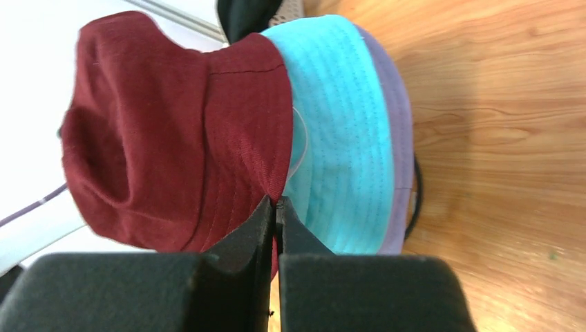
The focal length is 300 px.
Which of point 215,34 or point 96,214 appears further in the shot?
point 215,34

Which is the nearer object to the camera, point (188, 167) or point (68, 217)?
point (188, 167)

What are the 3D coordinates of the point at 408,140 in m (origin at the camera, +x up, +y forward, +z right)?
(0.014, 0.178, 0.071)

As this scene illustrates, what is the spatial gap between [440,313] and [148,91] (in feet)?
0.514

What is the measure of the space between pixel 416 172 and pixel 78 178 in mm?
268

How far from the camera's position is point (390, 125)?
166 mm

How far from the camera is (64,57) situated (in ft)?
2.438

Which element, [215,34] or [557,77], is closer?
[557,77]

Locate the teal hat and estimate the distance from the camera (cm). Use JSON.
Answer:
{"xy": [338, 138], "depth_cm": 16.3}

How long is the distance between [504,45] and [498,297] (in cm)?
19.6

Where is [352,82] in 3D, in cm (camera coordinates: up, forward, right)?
(4.6, 16.7, 3.5)

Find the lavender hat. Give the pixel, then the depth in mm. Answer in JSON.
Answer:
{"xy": [397, 138], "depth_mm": 169}

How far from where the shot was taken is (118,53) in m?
0.149

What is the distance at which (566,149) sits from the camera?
0.194m

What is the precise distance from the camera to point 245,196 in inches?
5.99

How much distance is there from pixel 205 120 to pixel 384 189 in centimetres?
10.3

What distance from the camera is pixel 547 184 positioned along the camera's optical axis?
7.82 inches

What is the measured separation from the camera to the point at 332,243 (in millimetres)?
163

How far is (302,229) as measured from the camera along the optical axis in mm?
99
